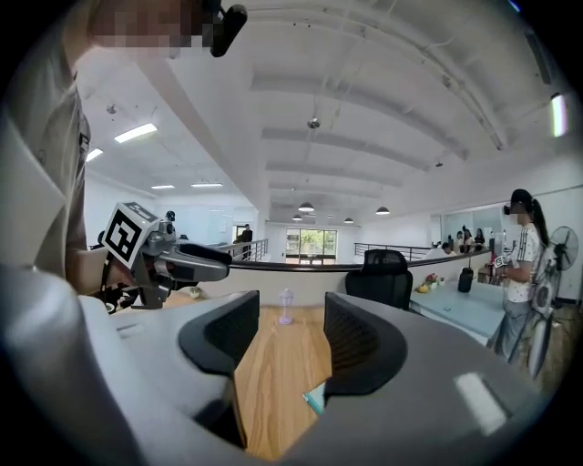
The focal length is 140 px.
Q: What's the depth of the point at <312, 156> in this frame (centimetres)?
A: approx. 382 centimeters
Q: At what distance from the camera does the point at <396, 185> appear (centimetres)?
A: approx. 453 centimeters
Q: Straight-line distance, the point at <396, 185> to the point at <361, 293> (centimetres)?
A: approx. 568 centimeters
